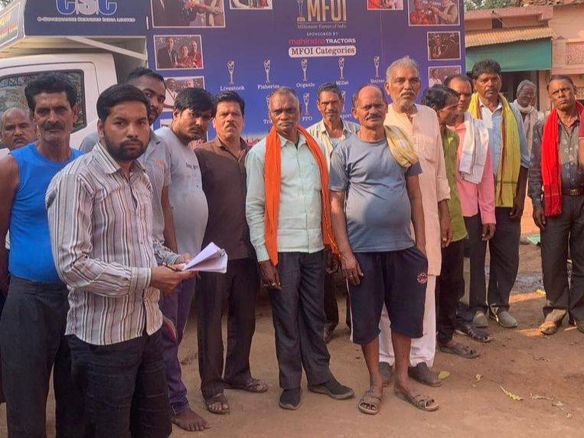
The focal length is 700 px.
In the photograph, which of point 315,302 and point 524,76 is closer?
point 315,302

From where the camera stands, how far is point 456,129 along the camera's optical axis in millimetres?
5455

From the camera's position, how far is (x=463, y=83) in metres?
5.69

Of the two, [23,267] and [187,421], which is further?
[187,421]

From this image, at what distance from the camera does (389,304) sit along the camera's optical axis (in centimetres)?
432

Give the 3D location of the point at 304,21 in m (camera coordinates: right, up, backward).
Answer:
(0.11, 1.71, -6.11)

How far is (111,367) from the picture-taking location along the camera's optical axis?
8.57ft

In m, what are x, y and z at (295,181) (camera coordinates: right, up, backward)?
(0.02, 0.23, -4.19)

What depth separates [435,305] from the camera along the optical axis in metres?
5.12

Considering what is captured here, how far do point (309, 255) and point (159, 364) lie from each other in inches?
62.5

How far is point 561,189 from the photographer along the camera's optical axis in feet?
18.2

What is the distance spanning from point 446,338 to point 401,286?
1.20 meters

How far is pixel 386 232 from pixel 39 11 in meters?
3.30

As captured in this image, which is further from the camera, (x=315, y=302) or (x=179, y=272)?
(x=315, y=302)

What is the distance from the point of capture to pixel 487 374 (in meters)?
4.81

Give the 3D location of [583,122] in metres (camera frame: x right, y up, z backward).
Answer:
(2.16, 0.72, -5.30)

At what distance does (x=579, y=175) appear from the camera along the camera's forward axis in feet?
18.0

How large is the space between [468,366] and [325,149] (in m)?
1.83

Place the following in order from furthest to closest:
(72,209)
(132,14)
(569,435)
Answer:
(132,14)
(569,435)
(72,209)

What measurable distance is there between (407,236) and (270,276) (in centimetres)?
84

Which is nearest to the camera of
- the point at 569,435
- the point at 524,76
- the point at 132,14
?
the point at 569,435

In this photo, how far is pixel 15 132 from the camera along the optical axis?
4.36m

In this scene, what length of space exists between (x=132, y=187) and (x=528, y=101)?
5684 mm
